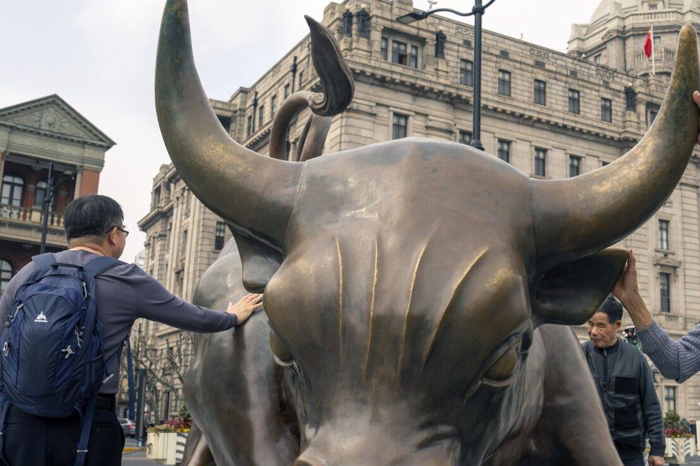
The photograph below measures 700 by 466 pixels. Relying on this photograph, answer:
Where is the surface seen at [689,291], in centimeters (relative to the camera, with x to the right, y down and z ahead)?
(1985, 343, 4594)

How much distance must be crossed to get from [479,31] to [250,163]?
11.5 meters

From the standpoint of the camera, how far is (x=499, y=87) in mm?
44192

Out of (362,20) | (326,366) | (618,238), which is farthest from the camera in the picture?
(362,20)

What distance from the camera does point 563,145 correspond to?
147 ft

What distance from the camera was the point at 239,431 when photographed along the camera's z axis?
338 cm

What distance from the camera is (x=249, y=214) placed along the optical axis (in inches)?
106

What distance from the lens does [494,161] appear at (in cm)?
272

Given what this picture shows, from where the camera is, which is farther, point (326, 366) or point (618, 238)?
point (618, 238)

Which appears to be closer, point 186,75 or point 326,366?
point 326,366

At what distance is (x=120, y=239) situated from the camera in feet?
13.0

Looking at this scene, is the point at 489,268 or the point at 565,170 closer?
the point at 489,268

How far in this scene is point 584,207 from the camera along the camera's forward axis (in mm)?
2505

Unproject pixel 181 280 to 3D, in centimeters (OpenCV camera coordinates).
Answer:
(-1039, 296, 5299)

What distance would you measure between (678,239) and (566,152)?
8.93 meters

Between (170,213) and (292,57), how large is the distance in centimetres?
2198

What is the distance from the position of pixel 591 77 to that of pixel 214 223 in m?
23.9

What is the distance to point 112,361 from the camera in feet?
12.1

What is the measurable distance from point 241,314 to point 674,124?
200 cm

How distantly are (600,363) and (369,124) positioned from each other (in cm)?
3332

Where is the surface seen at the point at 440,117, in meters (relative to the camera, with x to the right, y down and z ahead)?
(4.55, -5.80, 40.76)

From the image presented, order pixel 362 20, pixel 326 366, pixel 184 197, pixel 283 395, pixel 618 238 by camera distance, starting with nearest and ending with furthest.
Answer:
pixel 326 366, pixel 618 238, pixel 283 395, pixel 362 20, pixel 184 197

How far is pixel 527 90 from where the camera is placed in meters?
44.6
